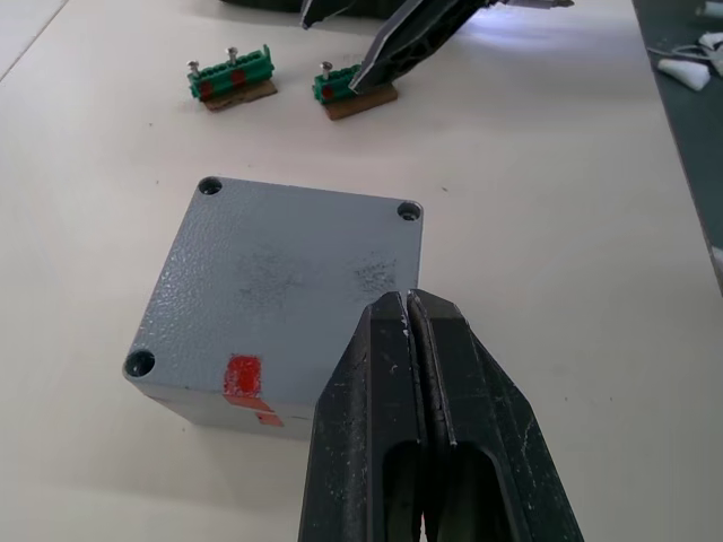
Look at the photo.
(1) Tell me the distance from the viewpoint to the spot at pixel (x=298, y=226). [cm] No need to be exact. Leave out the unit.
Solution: 14
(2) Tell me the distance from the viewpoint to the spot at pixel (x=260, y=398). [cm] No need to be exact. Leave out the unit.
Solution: 11
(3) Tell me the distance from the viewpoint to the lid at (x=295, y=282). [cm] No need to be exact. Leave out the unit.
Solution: 13
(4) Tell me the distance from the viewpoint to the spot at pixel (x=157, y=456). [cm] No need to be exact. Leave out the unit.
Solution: 15
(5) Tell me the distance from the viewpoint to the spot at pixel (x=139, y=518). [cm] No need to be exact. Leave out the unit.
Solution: 14
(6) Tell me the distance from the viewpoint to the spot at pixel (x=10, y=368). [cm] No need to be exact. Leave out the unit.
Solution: 17
